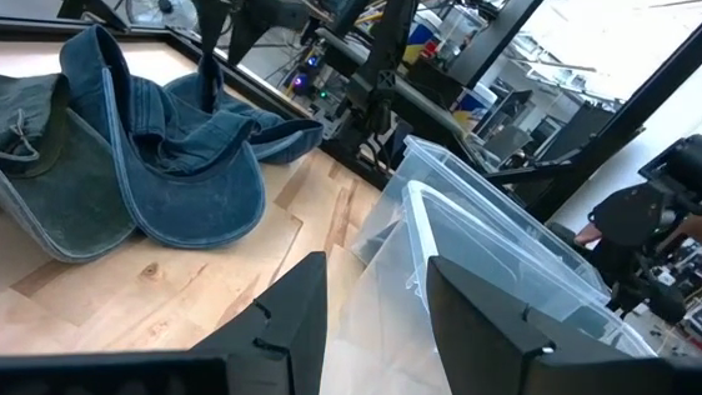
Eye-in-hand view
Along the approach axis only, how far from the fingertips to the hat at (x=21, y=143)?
About 7.8 centimeters.
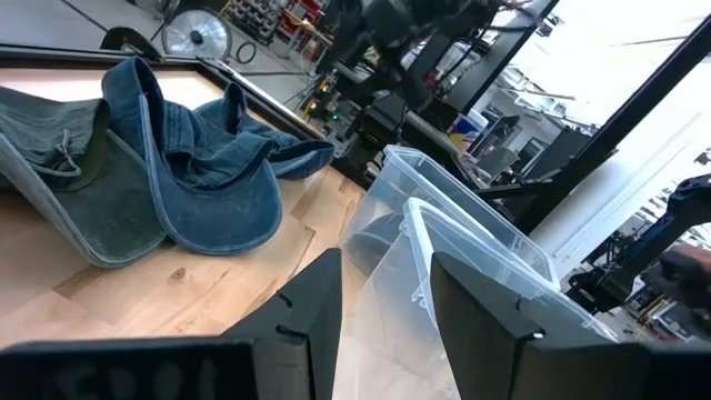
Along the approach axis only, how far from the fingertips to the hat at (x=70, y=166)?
About 7.2 centimeters.
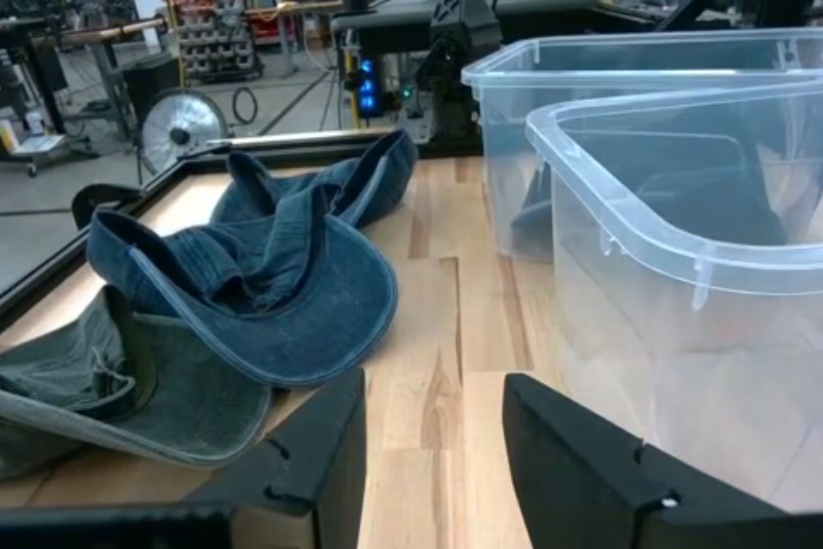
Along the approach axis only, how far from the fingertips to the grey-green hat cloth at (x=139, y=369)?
About 9.4 centimeters.
